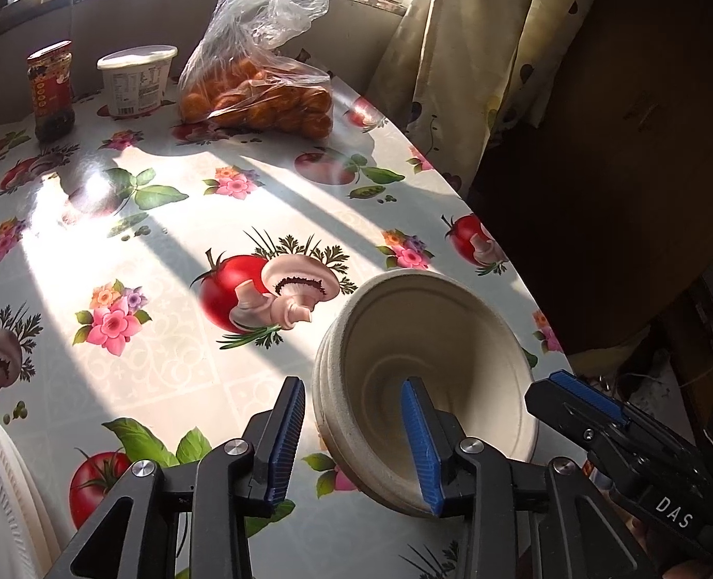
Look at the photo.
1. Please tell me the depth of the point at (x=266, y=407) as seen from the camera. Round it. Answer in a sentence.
The point at (x=266, y=407) sits 17cm from the camera.
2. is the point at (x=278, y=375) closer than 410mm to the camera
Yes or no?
Yes
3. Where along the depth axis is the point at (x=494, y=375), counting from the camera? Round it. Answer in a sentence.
The camera sees the point at (x=494, y=375) at a depth of 17cm.
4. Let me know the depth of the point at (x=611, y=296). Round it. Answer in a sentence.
Measured from the camera, the point at (x=611, y=296) is 72cm away.
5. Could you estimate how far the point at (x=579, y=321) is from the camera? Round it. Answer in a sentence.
The range from the camera to the point at (x=579, y=321) is 82cm.
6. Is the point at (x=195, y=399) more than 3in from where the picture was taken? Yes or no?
Yes
